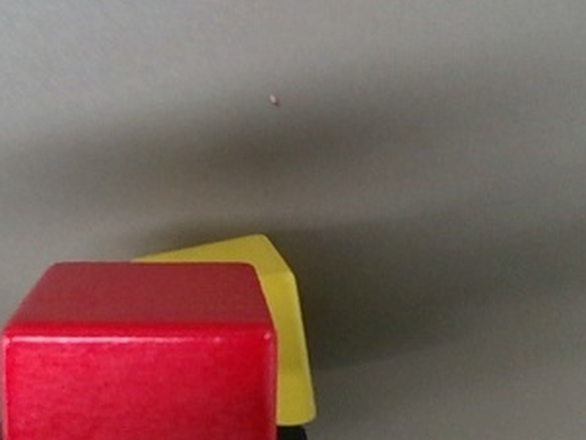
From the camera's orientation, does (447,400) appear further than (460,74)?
Yes

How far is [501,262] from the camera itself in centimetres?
29.6

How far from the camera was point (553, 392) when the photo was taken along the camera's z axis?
12.39 inches

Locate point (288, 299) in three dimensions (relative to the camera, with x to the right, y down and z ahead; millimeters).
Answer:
(-2, 25, 238)

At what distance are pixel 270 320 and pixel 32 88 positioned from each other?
0.143 metres

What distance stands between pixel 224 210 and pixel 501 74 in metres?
0.110

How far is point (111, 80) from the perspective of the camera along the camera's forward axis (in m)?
0.247

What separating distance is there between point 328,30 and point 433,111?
0.048m

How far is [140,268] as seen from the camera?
179mm

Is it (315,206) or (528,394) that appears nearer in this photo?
(315,206)

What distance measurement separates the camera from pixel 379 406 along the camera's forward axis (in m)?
0.299

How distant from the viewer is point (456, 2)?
268mm

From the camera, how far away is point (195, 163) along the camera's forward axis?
0.260m

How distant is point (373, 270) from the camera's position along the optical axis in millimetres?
285

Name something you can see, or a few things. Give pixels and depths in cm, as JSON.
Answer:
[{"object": "plain bright yellow cube", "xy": [293, 361], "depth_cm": 24.6}, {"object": "small matte deep red cube", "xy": [138, 423], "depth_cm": 13.7}]

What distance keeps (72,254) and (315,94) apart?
102mm

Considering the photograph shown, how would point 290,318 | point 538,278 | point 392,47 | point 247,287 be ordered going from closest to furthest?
point 247,287 → point 290,318 → point 392,47 → point 538,278

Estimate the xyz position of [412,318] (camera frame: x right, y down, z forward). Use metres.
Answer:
(0.044, 0.037, 0.293)
